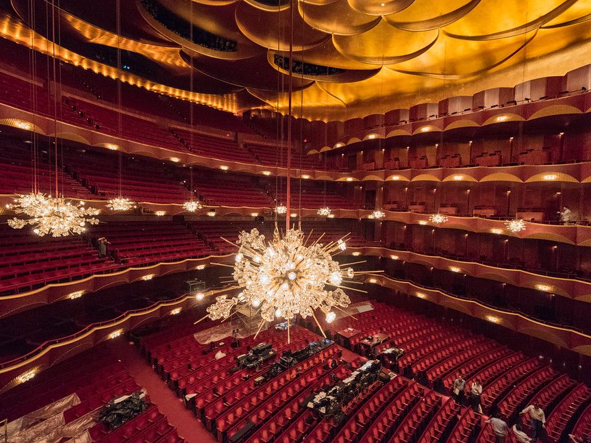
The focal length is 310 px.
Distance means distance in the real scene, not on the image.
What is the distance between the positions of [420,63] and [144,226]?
14.1 metres

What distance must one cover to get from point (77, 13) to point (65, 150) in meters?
4.75

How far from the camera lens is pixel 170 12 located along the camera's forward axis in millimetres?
11646

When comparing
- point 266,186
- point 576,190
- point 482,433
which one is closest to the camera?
point 482,433

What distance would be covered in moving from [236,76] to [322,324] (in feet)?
40.0

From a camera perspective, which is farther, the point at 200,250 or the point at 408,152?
the point at 408,152

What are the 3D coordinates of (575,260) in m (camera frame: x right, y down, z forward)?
(10.03, 1.41, 11.72)

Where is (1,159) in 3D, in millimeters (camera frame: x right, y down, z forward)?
(-8886, -1875, 8812)

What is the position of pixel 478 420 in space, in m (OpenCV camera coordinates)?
(4.42, 4.86, 7.75)

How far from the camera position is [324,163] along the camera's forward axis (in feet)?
65.6

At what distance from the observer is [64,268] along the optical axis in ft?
27.8

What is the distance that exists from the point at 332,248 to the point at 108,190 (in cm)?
980

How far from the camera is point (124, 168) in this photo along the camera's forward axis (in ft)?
43.0

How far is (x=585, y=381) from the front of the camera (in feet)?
35.6

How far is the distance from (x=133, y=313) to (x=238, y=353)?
367 centimetres

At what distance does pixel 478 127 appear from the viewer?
13017 millimetres

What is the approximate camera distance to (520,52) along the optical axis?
12.9m

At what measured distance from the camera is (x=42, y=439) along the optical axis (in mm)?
6160

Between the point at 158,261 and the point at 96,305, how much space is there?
2.77 metres

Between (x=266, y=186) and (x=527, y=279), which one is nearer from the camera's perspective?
(x=527, y=279)

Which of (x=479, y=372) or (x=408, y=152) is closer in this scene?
(x=479, y=372)

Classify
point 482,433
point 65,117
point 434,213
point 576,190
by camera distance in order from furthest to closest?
1. point 434,213
2. point 576,190
3. point 65,117
4. point 482,433

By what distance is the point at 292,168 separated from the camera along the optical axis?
1609 cm
